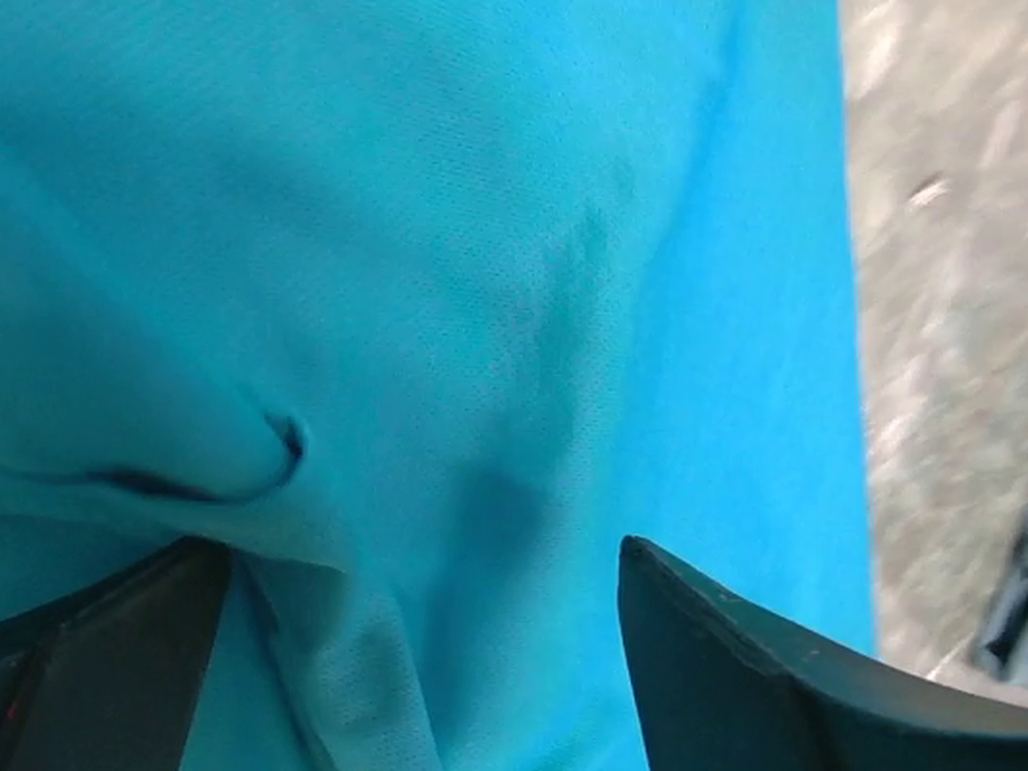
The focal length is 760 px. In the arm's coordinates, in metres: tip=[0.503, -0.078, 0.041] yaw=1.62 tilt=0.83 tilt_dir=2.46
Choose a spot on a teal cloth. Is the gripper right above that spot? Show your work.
Teal cloth: at (407, 295)
Where the gripper would land: (375, 524)
Offset right in the picture ≈ 0.007 m
Offset up in the picture ≈ 0.048 m
Picture right, in the arm's axes = (cos(yaw), sin(yaw)) = (cos(1.62), sin(1.62)) = (-0.049, 0.999)
Picture up, in the arm's axes = (-sin(yaw), cos(yaw)) = (-0.999, -0.049)
Move = offset right × picture right + offset up × picture up = 0.007 × (-0.049, 0.999) + 0.048 × (-0.999, -0.049) = (-0.048, 0.005) m
Target = tip + move = (0.503, -0.078) + (-0.048, 0.005) = (0.455, -0.073) m
Length of the move = √((-0.048)² + 0.005²) = 0.048 m
Lined up (within 0.02 m)? 0.048 ≥ 0.02, so no
